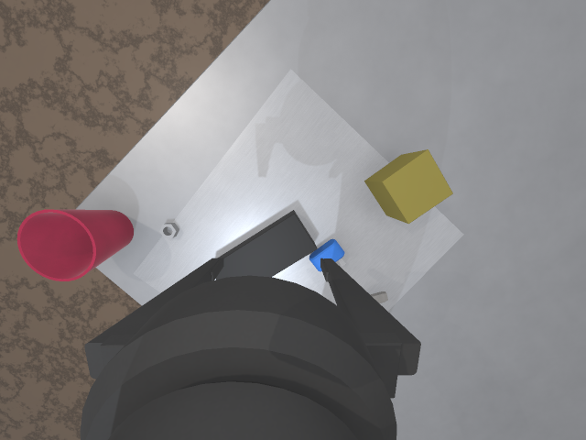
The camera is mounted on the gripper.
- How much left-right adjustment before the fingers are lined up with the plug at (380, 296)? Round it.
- I'd say 15cm to the right.
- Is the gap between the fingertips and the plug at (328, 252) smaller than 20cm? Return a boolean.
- True
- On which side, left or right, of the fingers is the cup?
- Left, no doubt.
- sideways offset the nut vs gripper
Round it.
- Best guess: 15cm to the left.
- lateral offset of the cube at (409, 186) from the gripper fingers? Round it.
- That's 15cm to the right.
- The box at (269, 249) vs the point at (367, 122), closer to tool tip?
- Pretty sure it's the box at (269, 249).
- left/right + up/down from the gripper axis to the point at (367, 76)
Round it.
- That's 11cm to the right and 19cm up.
